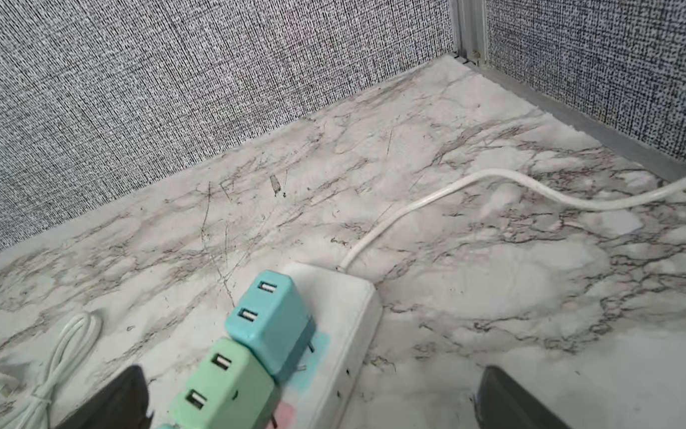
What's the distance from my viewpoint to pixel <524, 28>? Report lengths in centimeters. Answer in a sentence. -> In camera coordinates, pixel <524, 28> has a depth of 44.2 cm.
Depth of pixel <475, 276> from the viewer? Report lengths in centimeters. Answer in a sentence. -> The distance between the lens and pixel <475, 276> is 24.8 cm.
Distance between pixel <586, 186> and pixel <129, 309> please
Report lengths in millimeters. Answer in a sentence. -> The actual distance between pixel <586, 186> and pixel <129, 309> is close to 436 mm.
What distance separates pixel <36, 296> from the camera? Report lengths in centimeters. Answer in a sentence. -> The distance between the lens and pixel <36, 296> is 41.8 cm.
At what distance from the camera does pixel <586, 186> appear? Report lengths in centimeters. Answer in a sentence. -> Pixel <586, 186> has a depth from the camera of 27.4 cm.
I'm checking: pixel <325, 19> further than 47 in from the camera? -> No
